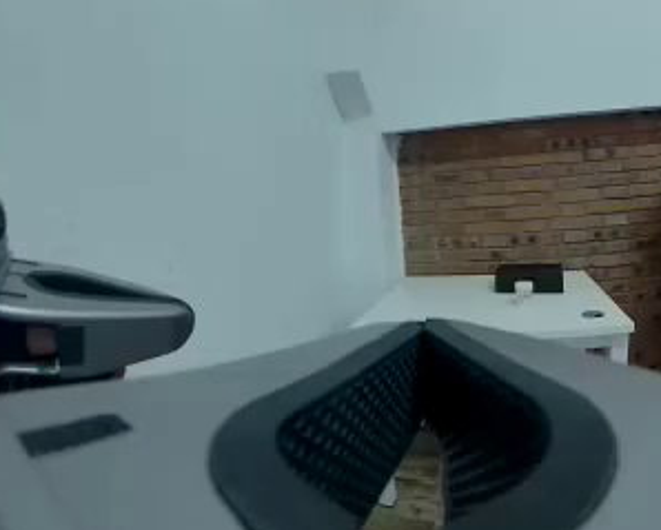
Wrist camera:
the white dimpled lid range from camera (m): no white dimpled lid in this image
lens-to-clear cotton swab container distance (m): can't see any clear cotton swab container
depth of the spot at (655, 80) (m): 0.739
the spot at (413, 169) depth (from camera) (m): 1.439
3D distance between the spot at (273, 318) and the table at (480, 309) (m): 0.632
